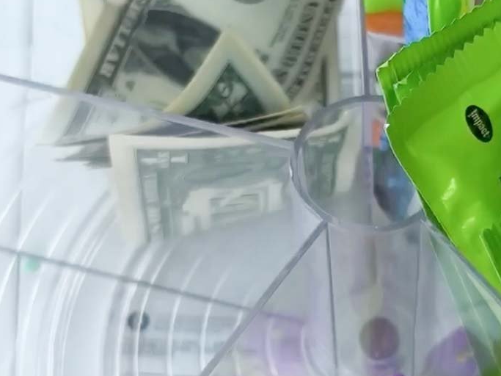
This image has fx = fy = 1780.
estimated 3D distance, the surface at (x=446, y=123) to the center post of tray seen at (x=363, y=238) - 4.0 cm
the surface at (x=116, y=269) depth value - 55.0 cm
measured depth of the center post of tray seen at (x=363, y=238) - 49.9 cm
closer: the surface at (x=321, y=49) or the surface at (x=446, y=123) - the surface at (x=446, y=123)
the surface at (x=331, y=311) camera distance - 52.1 cm
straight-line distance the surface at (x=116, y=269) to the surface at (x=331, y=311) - 7.4 cm
